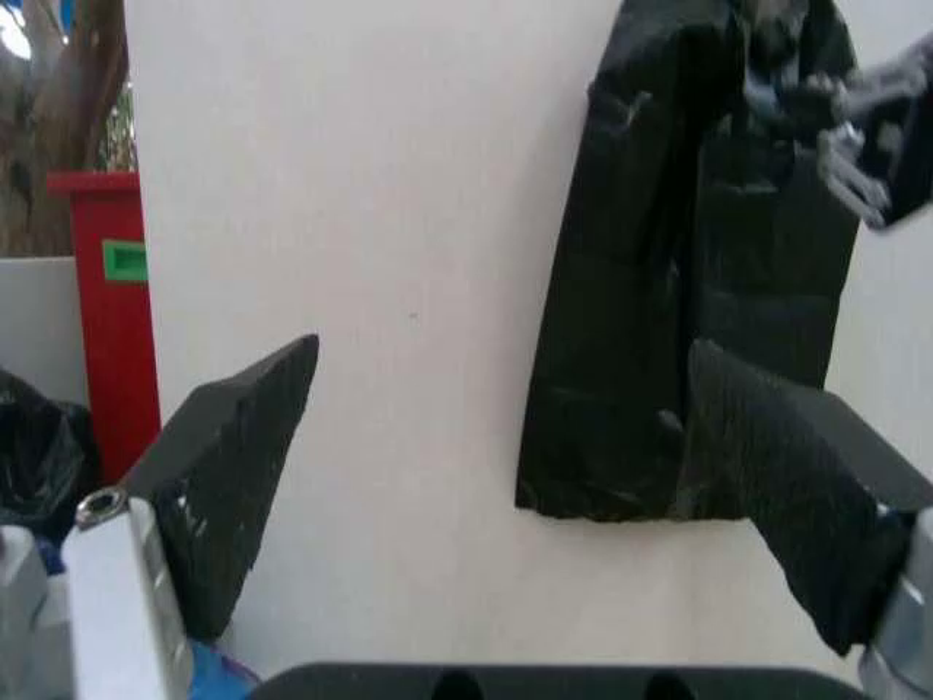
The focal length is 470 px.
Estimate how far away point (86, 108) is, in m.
0.758
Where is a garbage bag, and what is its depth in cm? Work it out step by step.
Pixel: (704, 229)
Edges: (558, 240), (838, 299)
Apparent size = √((838 − 558)² + (299 − 240)²) = 286 px
Physical size ≈ 28.1 cm
Distance = focal length × physical size / apparent size = 470 × 28.1 / 286 = 46.2 cm
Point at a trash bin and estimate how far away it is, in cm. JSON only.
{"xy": [105, 197], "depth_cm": 60.3}
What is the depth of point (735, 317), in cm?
46.5
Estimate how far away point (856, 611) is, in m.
0.077
